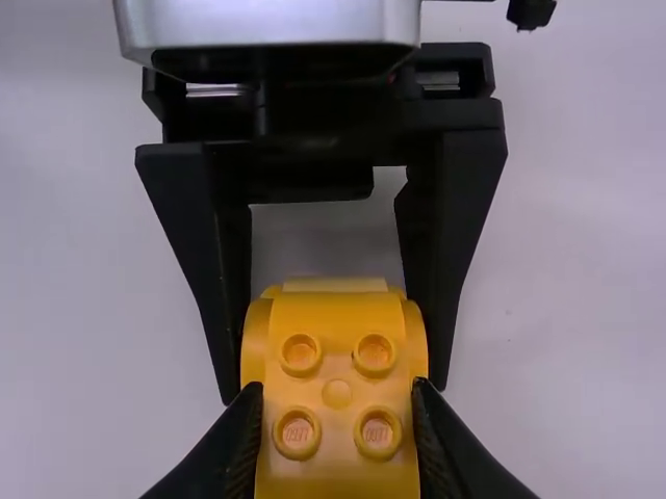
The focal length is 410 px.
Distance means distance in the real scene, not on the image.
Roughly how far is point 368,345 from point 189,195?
58 millimetres

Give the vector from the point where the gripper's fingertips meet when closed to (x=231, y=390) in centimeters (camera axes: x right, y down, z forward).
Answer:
(-3.1, 0.5, 2.5)

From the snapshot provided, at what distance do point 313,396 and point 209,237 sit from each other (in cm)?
4.9

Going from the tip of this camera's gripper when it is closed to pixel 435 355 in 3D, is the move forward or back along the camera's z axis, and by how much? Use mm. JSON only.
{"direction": "forward", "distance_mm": 27}

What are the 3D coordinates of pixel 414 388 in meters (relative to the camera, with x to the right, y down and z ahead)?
(0.017, 0.028, 0.086)

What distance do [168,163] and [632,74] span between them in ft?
0.884

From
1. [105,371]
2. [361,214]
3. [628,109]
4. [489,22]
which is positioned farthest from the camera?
[489,22]

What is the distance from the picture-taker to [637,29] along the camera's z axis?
10.33 inches

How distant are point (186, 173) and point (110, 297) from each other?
84 mm

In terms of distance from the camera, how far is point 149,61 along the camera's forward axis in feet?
0.209

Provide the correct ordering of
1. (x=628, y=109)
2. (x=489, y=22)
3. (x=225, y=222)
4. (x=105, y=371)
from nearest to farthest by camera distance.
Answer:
1. (x=225, y=222)
2. (x=105, y=371)
3. (x=628, y=109)
4. (x=489, y=22)

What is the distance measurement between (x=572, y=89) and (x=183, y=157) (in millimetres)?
226

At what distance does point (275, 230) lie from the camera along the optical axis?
0.176 m

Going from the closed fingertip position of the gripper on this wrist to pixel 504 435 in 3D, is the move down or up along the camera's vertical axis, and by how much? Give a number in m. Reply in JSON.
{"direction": "down", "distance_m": 0.025}

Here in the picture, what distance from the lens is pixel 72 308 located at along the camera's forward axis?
155 mm

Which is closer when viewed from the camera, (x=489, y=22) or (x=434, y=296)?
(x=434, y=296)

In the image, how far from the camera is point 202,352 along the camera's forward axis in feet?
0.482

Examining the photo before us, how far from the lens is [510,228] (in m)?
0.178

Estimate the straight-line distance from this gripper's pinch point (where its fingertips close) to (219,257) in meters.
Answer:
0.048

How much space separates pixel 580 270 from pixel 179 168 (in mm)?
157

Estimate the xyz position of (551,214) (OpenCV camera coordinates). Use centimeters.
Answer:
(9.7, -1.8, 18.2)

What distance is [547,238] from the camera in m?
0.176

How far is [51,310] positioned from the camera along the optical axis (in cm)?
15.5

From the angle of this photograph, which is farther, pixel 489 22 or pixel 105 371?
pixel 489 22

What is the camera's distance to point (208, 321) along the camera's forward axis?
4.45 inches

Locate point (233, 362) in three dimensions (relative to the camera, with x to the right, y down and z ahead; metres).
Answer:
(-0.029, 0.031, 0.117)

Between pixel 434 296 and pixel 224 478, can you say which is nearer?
pixel 224 478
